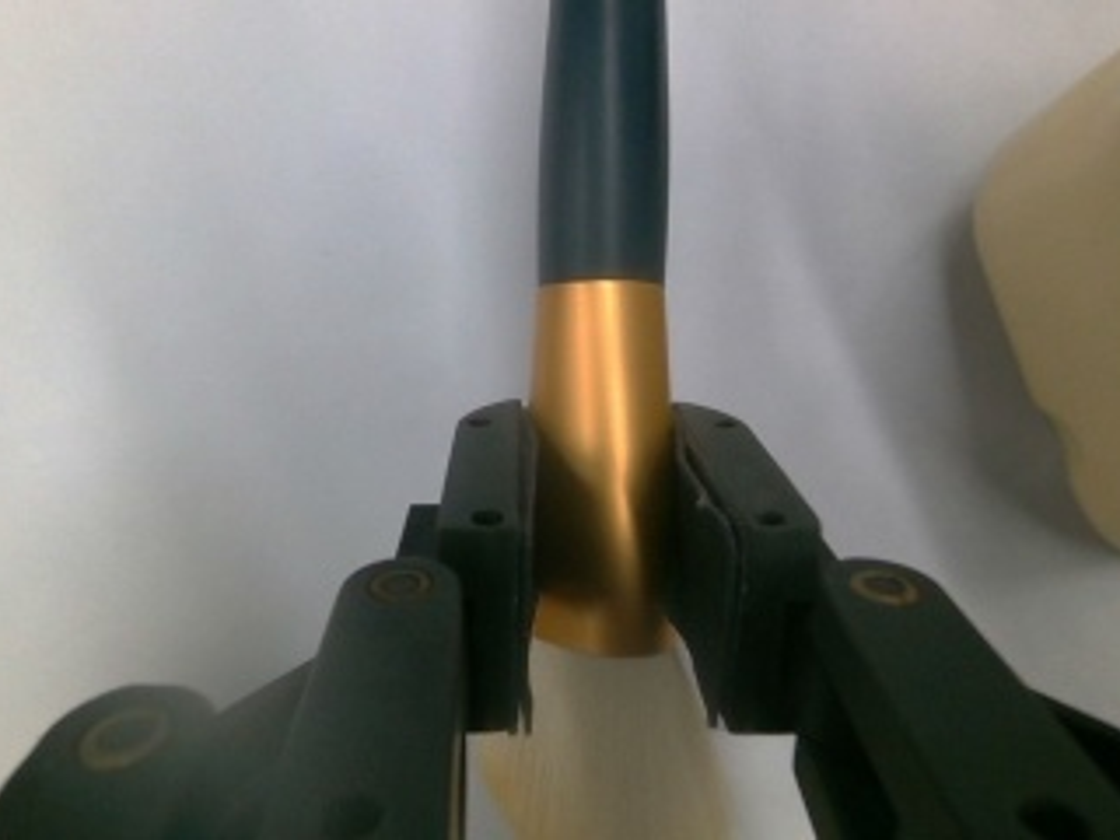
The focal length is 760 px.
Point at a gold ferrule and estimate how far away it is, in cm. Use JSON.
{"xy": [596, 400], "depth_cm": 8.7}
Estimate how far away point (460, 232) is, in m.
0.14
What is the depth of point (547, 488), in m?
0.09
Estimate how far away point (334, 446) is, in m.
0.14
